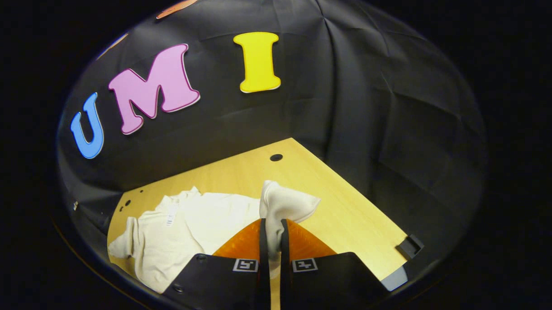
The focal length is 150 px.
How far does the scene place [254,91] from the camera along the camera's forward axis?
53.1 cm

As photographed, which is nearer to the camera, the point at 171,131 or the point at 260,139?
the point at 171,131

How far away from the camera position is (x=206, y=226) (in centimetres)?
31.5

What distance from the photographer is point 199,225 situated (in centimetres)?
32.0

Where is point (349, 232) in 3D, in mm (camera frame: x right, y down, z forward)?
(168, 196, 252)

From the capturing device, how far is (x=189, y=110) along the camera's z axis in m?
0.46

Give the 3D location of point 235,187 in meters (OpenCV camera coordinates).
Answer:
(-0.137, 0.127, 0.473)

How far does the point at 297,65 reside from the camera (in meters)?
0.52

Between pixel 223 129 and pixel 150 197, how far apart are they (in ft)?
1.67

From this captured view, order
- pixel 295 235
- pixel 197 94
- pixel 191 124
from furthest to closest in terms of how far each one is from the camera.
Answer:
pixel 191 124 > pixel 197 94 > pixel 295 235

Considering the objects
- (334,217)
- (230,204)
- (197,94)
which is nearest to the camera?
(334,217)

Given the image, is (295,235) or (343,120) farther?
(343,120)

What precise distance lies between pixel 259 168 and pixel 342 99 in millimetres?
527

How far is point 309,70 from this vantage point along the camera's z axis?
553mm

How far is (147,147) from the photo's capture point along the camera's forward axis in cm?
45.3

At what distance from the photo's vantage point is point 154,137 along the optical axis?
446mm

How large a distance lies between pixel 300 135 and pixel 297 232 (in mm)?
694

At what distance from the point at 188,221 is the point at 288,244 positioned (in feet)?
1.31

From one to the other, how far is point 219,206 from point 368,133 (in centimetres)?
69.1

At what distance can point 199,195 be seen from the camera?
43.8cm

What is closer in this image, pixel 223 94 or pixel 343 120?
pixel 223 94

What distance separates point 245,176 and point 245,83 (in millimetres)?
408

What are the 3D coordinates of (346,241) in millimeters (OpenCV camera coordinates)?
(154, 211, 234)
